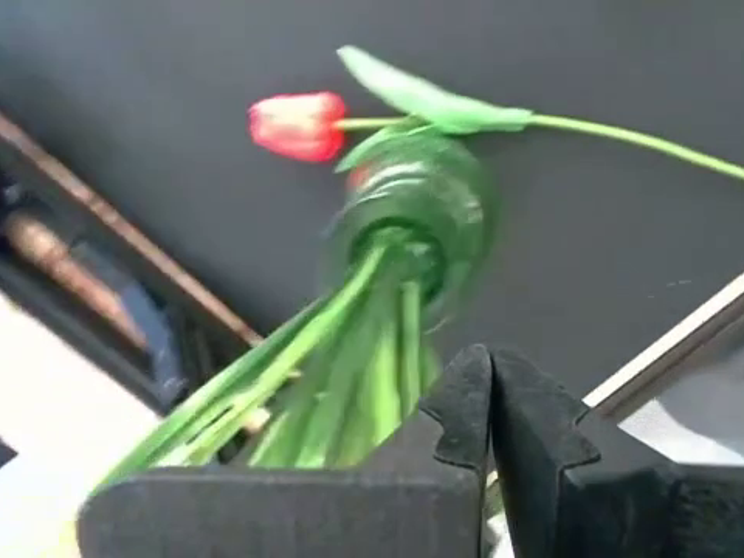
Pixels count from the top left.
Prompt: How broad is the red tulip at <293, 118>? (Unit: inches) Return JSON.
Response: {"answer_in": 1.6}

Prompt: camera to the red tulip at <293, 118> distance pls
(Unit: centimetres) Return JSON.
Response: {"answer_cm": 24.4}

